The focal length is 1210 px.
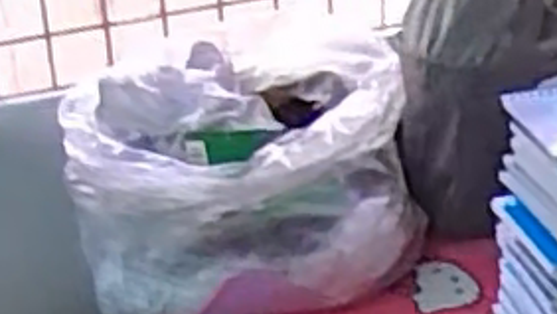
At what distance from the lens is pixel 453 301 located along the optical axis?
105.7cm

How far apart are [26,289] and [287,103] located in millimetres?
313

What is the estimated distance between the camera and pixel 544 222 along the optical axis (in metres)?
0.721

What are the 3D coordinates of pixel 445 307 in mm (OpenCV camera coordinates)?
(145, 130, 1054)

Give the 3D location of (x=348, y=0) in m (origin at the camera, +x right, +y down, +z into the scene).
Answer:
(0.068, -0.153, 1.194)

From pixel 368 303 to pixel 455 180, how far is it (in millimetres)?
142

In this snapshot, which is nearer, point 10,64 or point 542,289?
point 542,289

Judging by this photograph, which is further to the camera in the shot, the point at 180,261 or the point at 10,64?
the point at 10,64

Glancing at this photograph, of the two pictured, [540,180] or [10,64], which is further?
[10,64]

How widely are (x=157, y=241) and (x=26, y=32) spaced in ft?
0.816

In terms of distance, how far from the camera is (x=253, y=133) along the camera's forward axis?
1.006 meters

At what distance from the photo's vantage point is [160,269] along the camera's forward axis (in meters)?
1.000

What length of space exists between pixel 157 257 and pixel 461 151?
299mm

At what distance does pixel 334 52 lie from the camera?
107.3 cm

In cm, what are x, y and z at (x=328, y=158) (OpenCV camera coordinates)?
(3.9, 0.2, 94.7)

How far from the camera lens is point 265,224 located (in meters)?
0.982

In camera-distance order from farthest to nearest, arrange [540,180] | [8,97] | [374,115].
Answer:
[8,97], [374,115], [540,180]

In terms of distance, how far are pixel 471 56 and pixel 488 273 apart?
7.73 inches

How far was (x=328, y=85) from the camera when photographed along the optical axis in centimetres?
106.1

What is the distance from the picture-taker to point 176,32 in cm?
111.6

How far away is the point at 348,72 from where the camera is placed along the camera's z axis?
3.486 ft

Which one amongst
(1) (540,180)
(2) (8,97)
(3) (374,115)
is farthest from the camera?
(2) (8,97)
